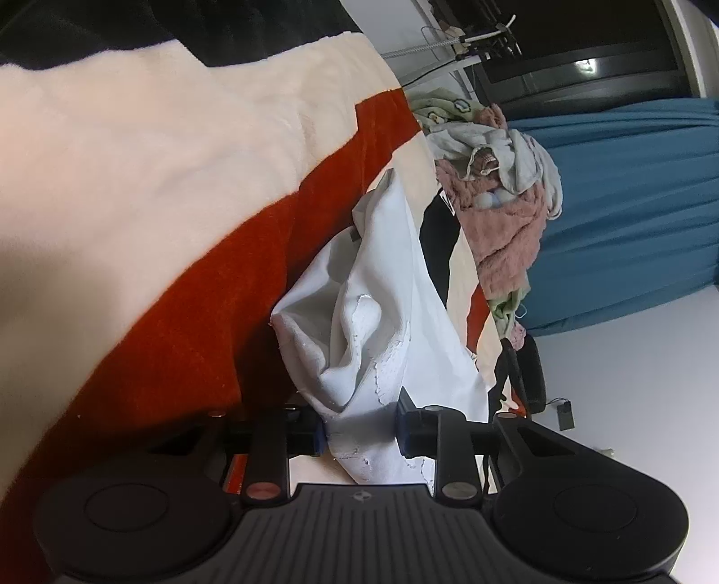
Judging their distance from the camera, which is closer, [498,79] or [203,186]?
[203,186]

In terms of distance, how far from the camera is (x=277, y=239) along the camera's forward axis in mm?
164

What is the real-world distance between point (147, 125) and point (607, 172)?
6.453 feet

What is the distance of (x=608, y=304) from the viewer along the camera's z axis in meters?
1.855

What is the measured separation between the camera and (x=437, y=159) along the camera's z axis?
1137mm

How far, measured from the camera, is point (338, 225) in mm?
221

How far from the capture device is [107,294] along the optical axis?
8.5 cm

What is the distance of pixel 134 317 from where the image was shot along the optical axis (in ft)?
0.305

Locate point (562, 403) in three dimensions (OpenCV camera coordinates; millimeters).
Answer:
(1194, 545, 1711)

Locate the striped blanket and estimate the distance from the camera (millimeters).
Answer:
(148, 189), 101 millimeters

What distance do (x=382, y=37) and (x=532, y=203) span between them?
1.041 metres

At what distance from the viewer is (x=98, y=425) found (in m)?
0.076

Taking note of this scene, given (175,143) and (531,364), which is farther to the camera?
(531,364)

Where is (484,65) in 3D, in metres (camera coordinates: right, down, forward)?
(0.618, -1.276, 1.290)

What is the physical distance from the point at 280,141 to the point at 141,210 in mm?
108

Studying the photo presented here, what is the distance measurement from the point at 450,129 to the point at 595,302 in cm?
158.6

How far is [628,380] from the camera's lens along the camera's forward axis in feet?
5.083

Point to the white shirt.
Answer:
[387, 288]

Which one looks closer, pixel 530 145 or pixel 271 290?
pixel 271 290
